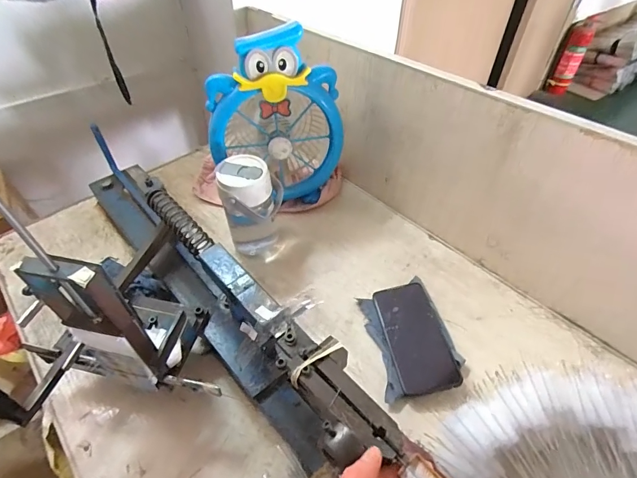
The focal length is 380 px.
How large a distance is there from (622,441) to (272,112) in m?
0.618

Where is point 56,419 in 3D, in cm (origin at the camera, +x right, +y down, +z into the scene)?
(-33.2, 22.9, 47.9)

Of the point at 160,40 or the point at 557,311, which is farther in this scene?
the point at 160,40

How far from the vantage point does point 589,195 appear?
18.24 inches

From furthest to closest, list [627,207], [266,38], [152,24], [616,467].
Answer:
1. [152,24]
2. [266,38]
3. [627,207]
4. [616,467]

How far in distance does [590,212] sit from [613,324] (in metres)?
0.169

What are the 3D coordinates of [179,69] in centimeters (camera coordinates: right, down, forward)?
(-39.5, -48.4, 107.8)

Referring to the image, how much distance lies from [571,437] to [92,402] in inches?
22.71

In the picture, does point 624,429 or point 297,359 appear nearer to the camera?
point 297,359

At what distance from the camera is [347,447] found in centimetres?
30.0

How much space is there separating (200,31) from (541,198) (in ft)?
2.986

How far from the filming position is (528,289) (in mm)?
594

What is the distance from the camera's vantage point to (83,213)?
2.463 feet

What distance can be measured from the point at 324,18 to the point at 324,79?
0.782 meters

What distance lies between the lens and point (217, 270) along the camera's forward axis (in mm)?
423

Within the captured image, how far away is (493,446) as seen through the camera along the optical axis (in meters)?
0.386

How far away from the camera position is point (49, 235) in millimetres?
708

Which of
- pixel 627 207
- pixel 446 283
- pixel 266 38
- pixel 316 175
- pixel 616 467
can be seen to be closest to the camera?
pixel 616 467

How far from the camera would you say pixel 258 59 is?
0.548 m

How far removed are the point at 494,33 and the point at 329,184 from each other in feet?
5.762

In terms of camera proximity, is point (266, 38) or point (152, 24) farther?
point (152, 24)

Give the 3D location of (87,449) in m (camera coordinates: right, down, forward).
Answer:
(-0.276, 0.251, 0.452)

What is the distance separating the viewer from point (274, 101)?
592mm
